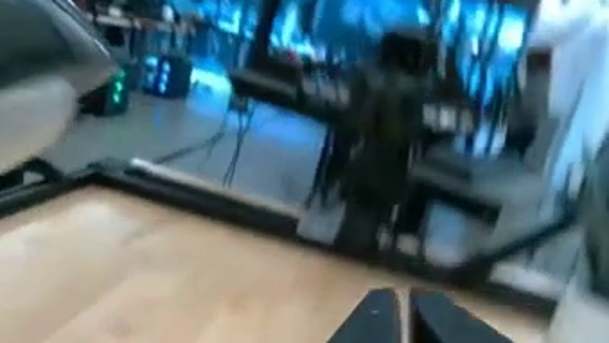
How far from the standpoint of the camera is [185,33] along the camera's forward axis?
518.6 cm

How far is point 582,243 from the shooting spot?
63.3 centimetres

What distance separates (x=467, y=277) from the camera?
2.436 ft

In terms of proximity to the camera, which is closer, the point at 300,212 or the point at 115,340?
the point at 115,340

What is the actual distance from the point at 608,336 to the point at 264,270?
15.08 inches

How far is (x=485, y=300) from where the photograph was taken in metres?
0.728

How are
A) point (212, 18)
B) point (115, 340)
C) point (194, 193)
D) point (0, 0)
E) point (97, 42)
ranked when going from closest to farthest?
point (0, 0) → point (97, 42) → point (115, 340) → point (194, 193) → point (212, 18)

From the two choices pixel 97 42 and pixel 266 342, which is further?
pixel 266 342

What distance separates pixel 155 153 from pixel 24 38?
12.984 ft

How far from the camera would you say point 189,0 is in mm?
5135

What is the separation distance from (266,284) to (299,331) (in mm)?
93

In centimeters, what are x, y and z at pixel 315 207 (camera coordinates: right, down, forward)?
(1.8, 5.4, 86.4)

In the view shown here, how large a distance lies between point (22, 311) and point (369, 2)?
121.0cm

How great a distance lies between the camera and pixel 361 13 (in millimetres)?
1470

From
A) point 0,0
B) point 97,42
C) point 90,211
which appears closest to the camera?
point 0,0

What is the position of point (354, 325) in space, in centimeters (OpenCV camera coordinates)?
(0.8, 2.3, 8.5)

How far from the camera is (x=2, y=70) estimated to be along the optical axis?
19.2 centimetres

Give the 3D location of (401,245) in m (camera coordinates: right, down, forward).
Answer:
(0.135, 0.102, 0.794)

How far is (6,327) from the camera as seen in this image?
1.448 feet

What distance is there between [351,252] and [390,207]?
0.259ft

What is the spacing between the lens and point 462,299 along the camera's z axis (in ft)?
2.354

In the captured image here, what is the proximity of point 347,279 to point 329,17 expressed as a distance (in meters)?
0.833
